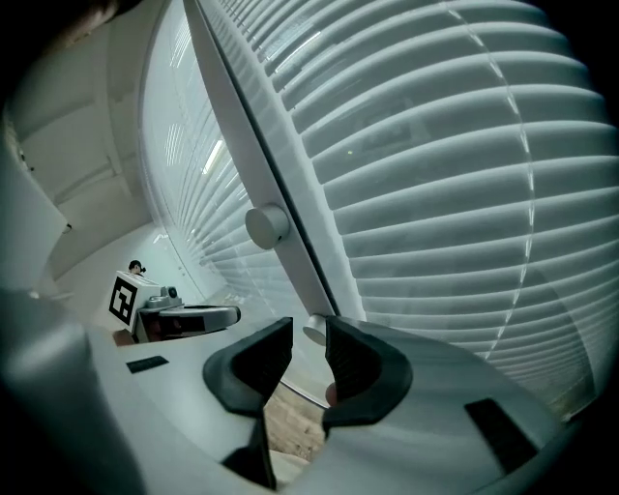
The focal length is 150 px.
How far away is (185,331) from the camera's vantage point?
12.8 cm

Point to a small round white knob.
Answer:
[315, 330]

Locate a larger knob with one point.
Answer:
(266, 224)

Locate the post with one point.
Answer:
(260, 165)

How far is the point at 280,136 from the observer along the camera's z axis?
0.362ft
